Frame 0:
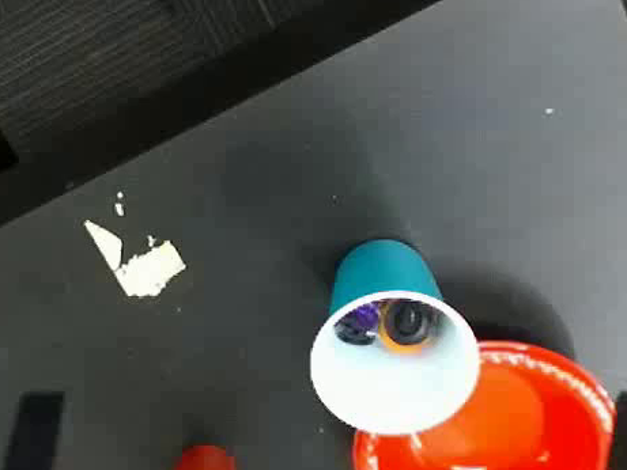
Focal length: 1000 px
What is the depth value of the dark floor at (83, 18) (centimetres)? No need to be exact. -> Approximately 141 cm.
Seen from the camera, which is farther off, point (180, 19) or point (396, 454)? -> Point (180, 19).
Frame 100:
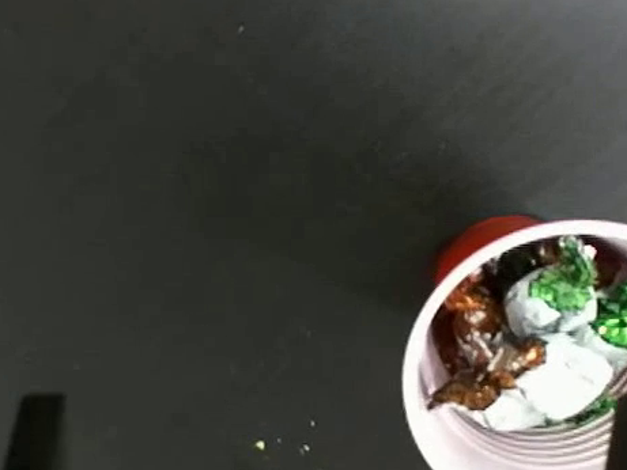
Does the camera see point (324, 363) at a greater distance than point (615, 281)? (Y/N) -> Y.
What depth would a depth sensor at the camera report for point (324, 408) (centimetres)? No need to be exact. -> Approximately 36 cm.
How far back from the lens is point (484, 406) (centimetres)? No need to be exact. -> Approximately 28 cm.
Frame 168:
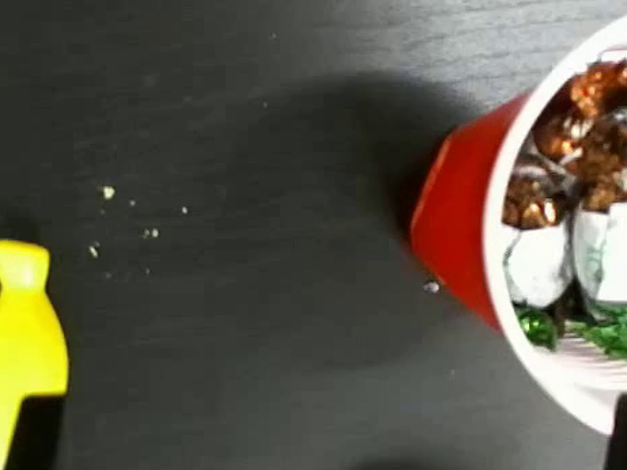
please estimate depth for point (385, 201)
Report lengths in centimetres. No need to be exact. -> Approximately 28 cm.
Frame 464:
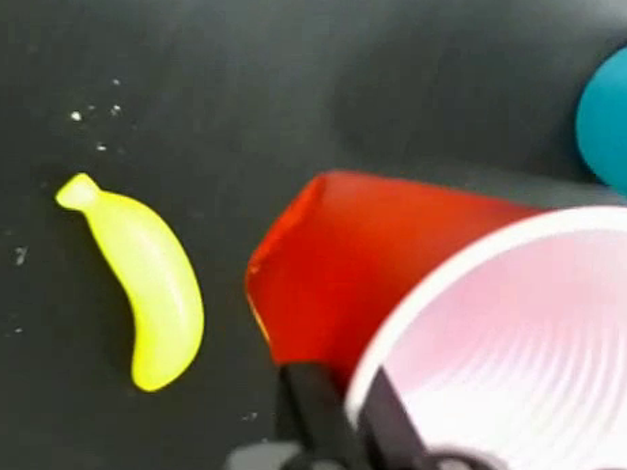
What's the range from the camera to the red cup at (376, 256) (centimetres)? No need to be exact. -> Approximately 18 cm.
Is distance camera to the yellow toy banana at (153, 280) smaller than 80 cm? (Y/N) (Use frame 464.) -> Y.
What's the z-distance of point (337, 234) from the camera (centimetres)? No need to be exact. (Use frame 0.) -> Approximately 70 cm.
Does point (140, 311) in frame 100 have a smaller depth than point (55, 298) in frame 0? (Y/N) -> Y.
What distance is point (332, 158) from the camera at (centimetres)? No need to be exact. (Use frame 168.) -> Approximately 28 cm.
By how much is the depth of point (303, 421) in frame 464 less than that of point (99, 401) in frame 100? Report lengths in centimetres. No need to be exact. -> 22 cm.
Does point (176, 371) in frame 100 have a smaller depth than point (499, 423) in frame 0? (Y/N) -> Y.
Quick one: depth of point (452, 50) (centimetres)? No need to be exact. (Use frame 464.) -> Approximately 43 cm.
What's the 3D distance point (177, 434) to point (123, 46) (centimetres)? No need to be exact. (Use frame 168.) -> Approximately 11 cm.
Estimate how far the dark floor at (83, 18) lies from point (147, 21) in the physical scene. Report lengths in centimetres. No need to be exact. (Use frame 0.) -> Approximately 9 cm.
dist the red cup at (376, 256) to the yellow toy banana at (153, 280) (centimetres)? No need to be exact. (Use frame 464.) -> Approximately 23 cm.
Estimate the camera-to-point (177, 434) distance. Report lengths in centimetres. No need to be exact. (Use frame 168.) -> Approximately 28 cm.
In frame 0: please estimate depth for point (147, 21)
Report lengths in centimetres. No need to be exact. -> Approximately 141 cm.
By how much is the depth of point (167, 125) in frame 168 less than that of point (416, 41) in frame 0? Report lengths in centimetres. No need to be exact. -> 39 cm.
